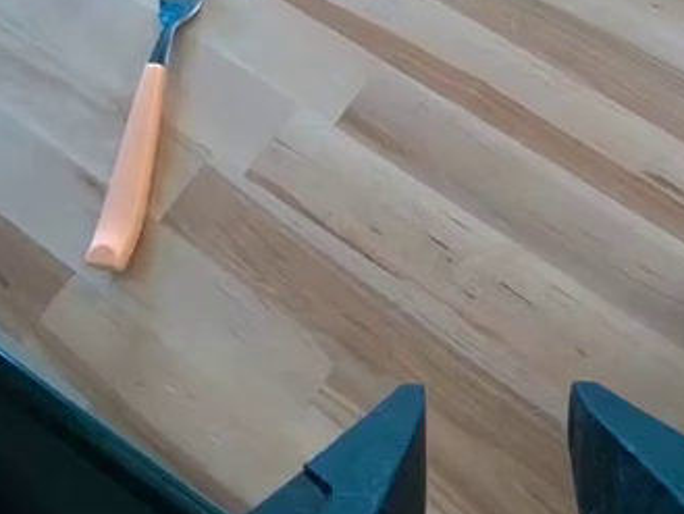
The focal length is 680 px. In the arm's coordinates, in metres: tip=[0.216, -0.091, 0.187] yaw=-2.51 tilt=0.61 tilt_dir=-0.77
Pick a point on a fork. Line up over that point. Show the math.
Fork: pixel (142, 127)
Where the gripper would land: (516, 441)
Gap right in the image: about -0.186 m
Gap up in the image: about 0.154 m
Image right, in the arm's axes = (cos(yaw), sin(yaw)) = (cos(-2.51), sin(-2.51)) = (-0.807, -0.590)
Image up, in the arm's axes = (-sin(yaw), cos(yaw)) = (0.590, -0.807)
Move = gap right * image right + gap up * image up = -0.186 * (-0.807, -0.590) + 0.154 * (0.590, -0.807) = (0.241, -0.015) m
Target = tip + move = (0.216, -0.091) + (0.241, -0.015) = (0.457, -0.106) m
Length of the move = sqrt(0.241^2 + (-0.015)^2) = 0.241 m
Lined up before the move (within 0.02 m)? 0.241 >= 0.02, so no
